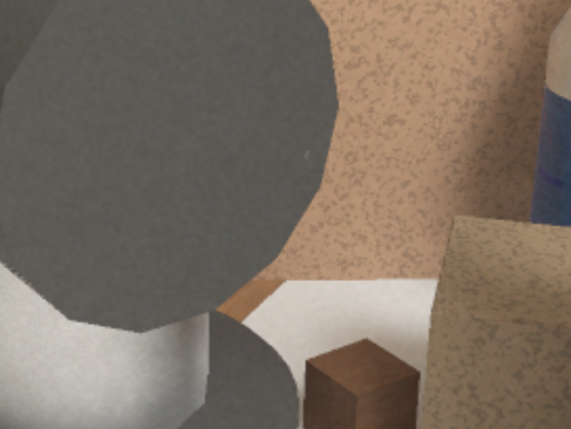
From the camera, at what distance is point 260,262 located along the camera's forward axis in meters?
0.371

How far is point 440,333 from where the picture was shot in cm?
40.7

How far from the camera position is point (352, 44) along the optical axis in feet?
1.741

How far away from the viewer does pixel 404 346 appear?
1.716 feet

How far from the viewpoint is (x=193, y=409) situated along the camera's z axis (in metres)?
0.407

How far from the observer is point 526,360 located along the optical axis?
40.4cm

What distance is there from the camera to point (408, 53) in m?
0.534

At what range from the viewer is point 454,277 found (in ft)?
1.395

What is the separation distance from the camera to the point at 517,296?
41.5 cm
